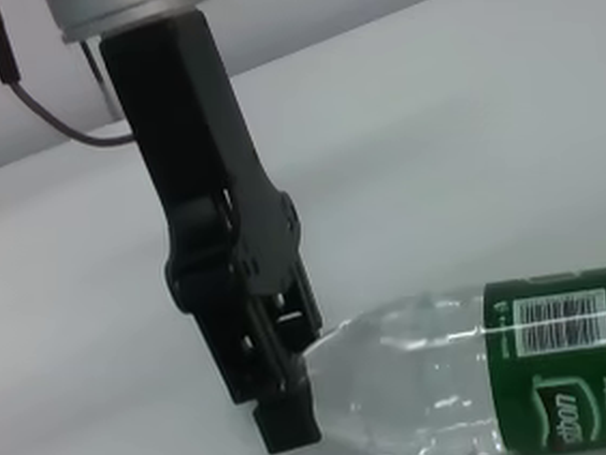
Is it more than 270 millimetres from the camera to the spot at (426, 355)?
Yes.
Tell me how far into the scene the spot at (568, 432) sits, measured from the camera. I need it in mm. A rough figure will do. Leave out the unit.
431
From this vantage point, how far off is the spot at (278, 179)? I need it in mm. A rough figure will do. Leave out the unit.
725
